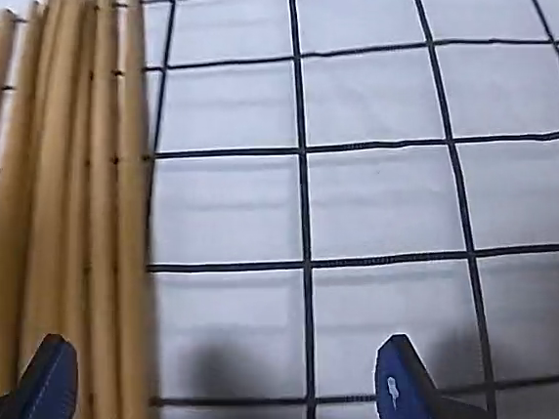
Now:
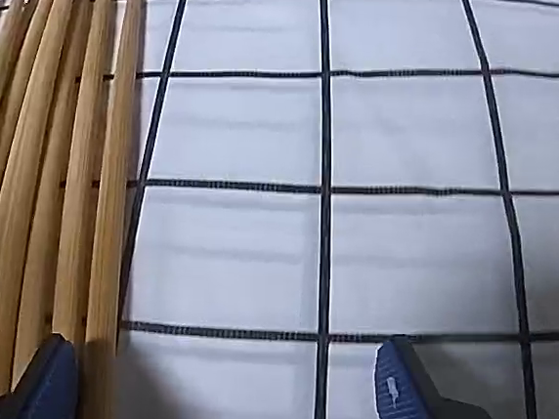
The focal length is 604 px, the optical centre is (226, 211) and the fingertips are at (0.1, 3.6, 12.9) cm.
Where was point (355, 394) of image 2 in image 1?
[338, 306]
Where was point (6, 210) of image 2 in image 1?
[45, 188]
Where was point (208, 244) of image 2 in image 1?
[212, 200]
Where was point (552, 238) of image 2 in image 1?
[492, 175]
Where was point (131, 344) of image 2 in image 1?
[157, 283]
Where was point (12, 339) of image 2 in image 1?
[61, 291]
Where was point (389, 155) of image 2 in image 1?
[353, 119]
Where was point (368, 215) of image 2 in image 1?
[339, 167]
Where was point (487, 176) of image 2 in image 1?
[434, 129]
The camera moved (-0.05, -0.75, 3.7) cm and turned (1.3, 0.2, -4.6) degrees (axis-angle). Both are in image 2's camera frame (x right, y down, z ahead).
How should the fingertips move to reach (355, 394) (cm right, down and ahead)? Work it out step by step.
Same point in image 1: (338, 306)
Lens distortion: too large to triangulate
Estimated depth ~ 12.3 cm
Right of the camera ~ 2.8 cm
Down from the camera ~ 3.9 cm
Offset = (right, down, depth) - fingertips = (2.8, 3.9, 12.3) - (0.1, 3.6, 12.9) = (2.7, 0.3, -0.6) cm
Would closing now pinch that exact spot? maybe
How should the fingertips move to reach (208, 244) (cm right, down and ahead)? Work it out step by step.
Same point in image 1: (212, 200)
Lens distortion: small
With the camera's turn undone = (212, 200) rotated by (-1.3, -0.2, 4.6) degrees = (210, 213)
Disparity in y = 213 - 244 = -31 px
Pixels from centre = 213 - 211 = 2 px
Depth = (focal length * move down - pixels from centre * move ahead) / disparity = (604 * (-0.75) - 2 * 3.7) / (-31) = (-453 - 7.4) / (-31) = -460.4 / (-31) = 14.9 cm
Right of the camera = (x - centre x) * depth / focal length = (208 - 226) * 14.9 / 604 = -0.4 cm
Down from the camera = (y - centre y) * depth / focal length = (244 - 211) * 14.9 / 604 = 0.8 cm
Offset = (right, down, depth) - fingertips = (-0.4, 0.8, 14.9) - (0.1, 3.6, 12.9) = (-0.5, -2.8, 2.0) cm
Would closing now pinch that exact spot? no
